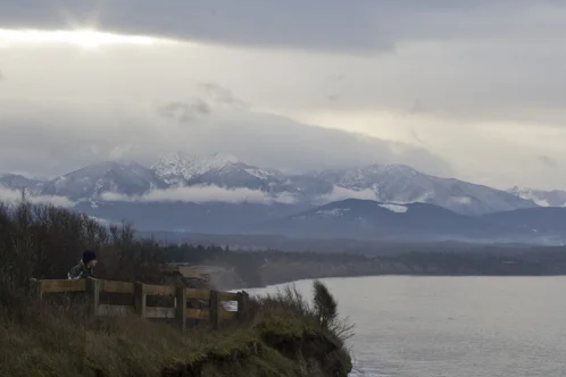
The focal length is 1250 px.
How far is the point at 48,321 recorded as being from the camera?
15976mm

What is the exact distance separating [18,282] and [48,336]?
3.47 metres

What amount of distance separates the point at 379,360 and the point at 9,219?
153 ft

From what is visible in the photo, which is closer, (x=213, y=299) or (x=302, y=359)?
(x=213, y=299)

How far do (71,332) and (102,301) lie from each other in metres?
6.90

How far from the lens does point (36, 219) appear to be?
38.8 metres

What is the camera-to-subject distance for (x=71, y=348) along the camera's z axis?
15361 mm

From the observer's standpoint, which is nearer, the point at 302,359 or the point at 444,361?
the point at 302,359

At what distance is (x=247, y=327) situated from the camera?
89.1 ft

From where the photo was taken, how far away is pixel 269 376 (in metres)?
24.9

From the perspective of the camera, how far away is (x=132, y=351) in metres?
17.1

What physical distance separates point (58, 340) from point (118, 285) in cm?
603

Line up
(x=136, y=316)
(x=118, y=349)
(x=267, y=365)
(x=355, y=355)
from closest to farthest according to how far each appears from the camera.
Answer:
(x=118, y=349)
(x=136, y=316)
(x=267, y=365)
(x=355, y=355)

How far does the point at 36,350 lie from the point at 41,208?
101 ft

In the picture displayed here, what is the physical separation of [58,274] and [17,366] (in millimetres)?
15002

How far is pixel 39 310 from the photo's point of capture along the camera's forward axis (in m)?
16.3

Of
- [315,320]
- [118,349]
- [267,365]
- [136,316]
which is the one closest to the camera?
[118,349]

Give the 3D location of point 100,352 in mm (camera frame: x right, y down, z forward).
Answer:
(-2315, 2085, 15880)

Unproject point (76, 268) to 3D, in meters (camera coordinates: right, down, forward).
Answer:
(-3.50, 1.36, 21.24)

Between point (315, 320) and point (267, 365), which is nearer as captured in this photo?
point (267, 365)

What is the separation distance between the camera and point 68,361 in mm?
14962

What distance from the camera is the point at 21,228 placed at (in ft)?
93.7

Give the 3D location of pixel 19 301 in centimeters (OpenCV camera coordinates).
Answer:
(-343, 147, 1630)
